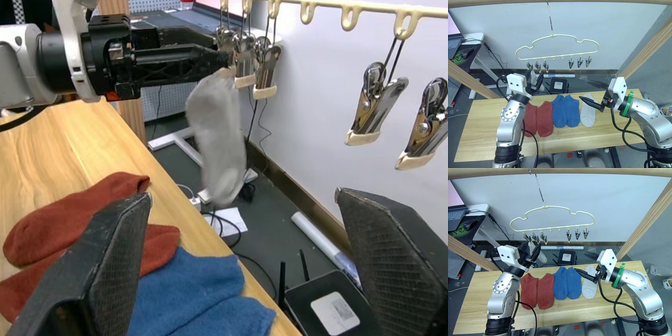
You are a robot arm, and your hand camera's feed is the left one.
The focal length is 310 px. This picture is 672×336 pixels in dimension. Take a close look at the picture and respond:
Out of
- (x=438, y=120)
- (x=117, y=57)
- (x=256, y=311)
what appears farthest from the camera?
(x=256, y=311)

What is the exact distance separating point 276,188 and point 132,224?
1.310 metres

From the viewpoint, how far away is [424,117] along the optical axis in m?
0.167

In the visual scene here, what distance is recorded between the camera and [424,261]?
0.064m

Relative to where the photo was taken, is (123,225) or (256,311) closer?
(123,225)

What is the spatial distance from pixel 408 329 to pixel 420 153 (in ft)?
0.461

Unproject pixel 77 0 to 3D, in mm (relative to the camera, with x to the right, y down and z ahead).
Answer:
(-96, -110, 197)

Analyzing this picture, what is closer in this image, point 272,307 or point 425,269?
point 425,269

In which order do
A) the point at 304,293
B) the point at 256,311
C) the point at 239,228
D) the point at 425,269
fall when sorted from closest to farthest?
the point at 425,269, the point at 256,311, the point at 304,293, the point at 239,228

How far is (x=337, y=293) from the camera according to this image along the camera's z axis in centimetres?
96.0

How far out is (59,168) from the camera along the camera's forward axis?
1.459 feet

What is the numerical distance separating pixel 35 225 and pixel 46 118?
0.916 feet

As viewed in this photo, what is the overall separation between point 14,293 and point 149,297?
128mm

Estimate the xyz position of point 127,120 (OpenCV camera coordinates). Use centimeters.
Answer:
(-18.2, -9.0, 57.7)

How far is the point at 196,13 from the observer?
4.084ft

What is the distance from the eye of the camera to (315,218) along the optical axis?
1.208 m

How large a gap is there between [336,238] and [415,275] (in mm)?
1159

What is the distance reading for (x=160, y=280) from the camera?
309 millimetres

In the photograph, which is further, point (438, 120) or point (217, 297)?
point (217, 297)

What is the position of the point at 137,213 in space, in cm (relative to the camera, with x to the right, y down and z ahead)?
(-2.5, 1.3, 9.1)

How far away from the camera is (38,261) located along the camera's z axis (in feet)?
1.045

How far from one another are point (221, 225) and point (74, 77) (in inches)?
40.64

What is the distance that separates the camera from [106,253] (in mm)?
67
